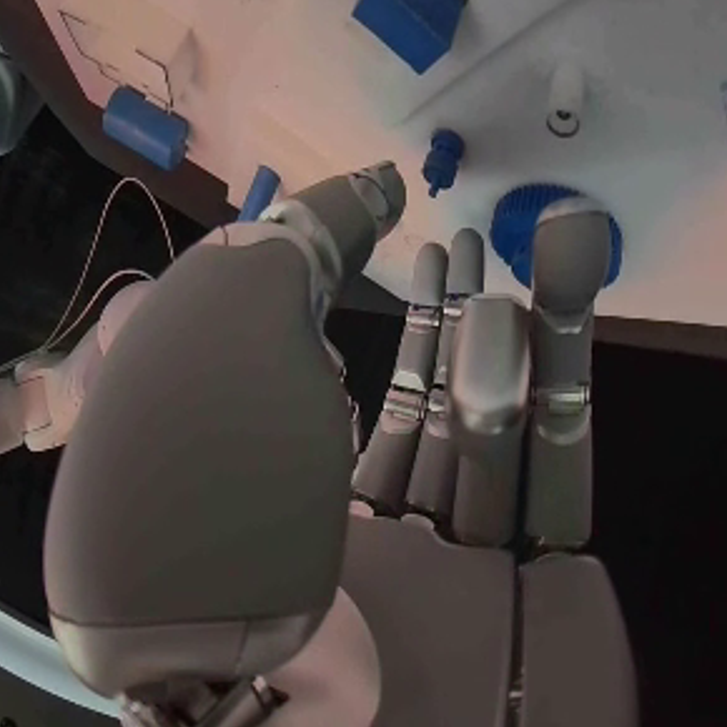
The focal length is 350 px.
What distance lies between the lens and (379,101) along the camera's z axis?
0.111m

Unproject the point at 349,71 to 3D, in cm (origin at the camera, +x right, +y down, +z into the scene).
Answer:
(-0.4, -8.2, 10.2)

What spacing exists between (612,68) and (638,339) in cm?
19.7

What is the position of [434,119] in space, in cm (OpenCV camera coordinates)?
(2.7, -7.1, 10.9)

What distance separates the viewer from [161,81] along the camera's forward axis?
11.8 centimetres

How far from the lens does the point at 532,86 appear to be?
7.9 cm

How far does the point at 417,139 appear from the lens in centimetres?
12.4

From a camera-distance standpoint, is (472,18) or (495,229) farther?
(495,229)

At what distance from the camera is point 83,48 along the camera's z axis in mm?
104

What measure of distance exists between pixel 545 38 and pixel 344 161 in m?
0.114

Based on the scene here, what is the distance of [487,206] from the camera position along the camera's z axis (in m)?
0.145

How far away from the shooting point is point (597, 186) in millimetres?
99

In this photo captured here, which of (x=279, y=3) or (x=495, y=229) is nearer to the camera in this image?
(x=279, y=3)

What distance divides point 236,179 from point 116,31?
0.131 meters

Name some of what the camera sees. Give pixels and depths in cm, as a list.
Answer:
- small blue peg (442, 164): 11.4 cm
- disc (520, 224): 12.7 cm

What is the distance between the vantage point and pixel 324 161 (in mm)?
166

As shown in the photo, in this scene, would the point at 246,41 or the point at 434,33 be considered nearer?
the point at 434,33
